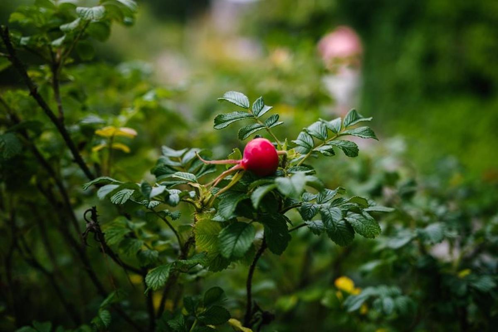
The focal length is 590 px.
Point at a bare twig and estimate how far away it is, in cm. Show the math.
Pixel: (250, 284)
Endpoints: (244, 325), (263, 237)
Size in pixels = sqrt((263 - 244)^2 + (325 - 237)^2) = 90 px
True size ≈ 7.2 cm
Depth = focal length * true size / size in pixels = 590 * 7.2 / 90 = 47.2 cm
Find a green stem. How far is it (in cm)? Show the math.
Pixel: (318, 146)
Endpoints: (297, 163), (340, 133)
Size in pixels = sqrt((340 - 297)^2 + (163 - 133)^2) = 52 px
True size ≈ 3.7 cm
Depth = focal length * true size / size in pixels = 590 * 3.7 / 52 = 42.0 cm
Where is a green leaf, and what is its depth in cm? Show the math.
Pixel: (276, 232)
Endpoints: (271, 214), (281, 254)
Size in pixels = sqrt((281 - 271)^2 + (254 - 214)^2) = 41 px
True size ≈ 2.8 cm
Depth = focal length * true size / size in pixels = 590 * 2.8 / 41 = 40.3 cm
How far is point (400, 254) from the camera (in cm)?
53.5
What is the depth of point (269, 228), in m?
0.408
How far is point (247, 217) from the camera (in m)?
0.410
